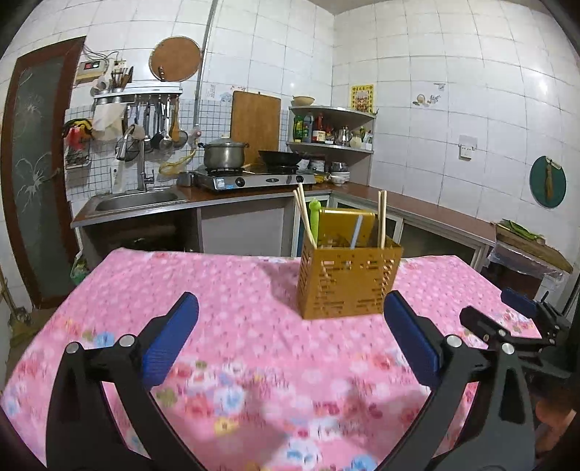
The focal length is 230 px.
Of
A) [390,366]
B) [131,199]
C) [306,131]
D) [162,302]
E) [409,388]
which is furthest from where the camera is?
[306,131]

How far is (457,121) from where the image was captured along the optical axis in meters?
1.16

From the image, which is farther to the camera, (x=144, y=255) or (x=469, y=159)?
(x=469, y=159)

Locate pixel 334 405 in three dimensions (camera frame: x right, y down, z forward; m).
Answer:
(0.052, 0.198, 0.204)

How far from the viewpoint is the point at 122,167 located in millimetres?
1070

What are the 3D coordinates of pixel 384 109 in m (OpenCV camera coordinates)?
(0.815, -1.080, 1.598)

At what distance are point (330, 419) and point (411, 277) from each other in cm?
41.1

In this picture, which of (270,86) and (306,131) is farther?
(306,131)

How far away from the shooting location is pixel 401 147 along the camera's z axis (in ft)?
5.19

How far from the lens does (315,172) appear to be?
169.6 centimetres

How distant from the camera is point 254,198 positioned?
3.765ft

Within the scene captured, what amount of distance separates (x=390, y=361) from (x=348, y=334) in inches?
3.26

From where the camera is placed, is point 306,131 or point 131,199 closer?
point 131,199

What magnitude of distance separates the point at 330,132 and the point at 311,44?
3.223 feet

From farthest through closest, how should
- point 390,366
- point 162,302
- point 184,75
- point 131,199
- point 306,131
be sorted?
point 306,131
point 184,75
point 131,199
point 162,302
point 390,366

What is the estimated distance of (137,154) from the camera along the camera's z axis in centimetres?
111.0

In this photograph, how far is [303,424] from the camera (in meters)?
0.18

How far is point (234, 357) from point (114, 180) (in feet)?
4.46

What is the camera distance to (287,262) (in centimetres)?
52.3

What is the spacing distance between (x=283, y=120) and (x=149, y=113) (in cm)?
110.4

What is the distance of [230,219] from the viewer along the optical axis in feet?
3.87

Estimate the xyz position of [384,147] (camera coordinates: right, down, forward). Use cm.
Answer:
(80.9, -75.0, 170.5)

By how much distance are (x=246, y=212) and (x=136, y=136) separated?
779mm
